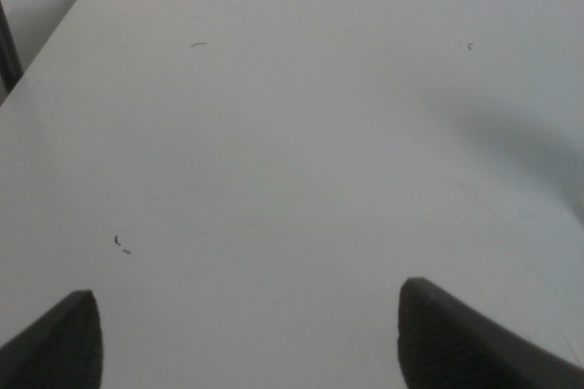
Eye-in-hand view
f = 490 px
- If the end effector should aim straight at the dark rod @ <11, 71>, what in-plane move is needed?
- left by 19.8cm and up by 2.0cm
- Estimate how far from the lens the dark rod @ <11, 71> is.
- 42.3cm
